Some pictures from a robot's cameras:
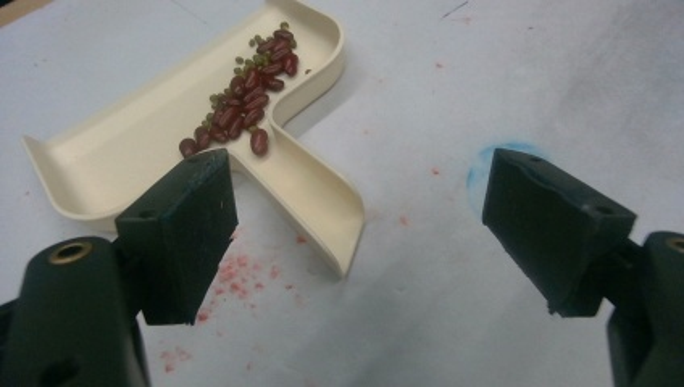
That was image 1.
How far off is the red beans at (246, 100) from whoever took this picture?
0.200 metres
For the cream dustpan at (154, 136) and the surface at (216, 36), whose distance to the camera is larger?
the surface at (216, 36)
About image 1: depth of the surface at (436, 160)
0.167 metres
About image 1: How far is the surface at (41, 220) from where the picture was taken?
0.184 metres
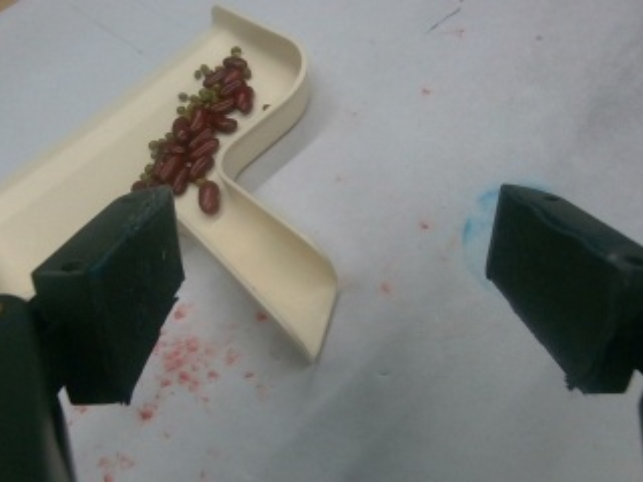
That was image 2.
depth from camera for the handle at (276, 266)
0.168 metres
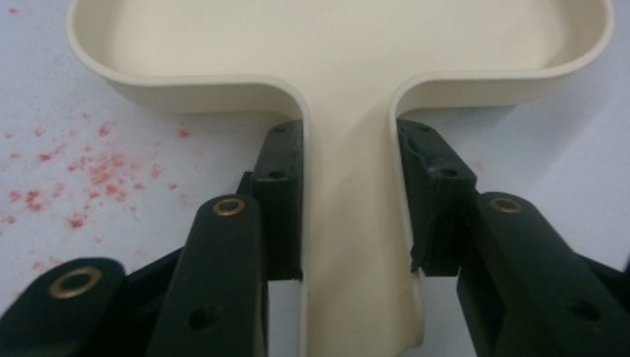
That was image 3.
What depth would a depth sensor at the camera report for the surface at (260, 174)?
0.077 metres
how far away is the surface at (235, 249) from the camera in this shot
0.061 metres
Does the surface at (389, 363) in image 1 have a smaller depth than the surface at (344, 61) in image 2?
yes
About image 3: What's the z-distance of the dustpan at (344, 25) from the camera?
0.138 metres
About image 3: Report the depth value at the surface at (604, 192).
0.125 metres
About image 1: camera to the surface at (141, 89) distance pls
0.225 metres
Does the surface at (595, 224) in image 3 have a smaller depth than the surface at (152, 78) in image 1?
yes
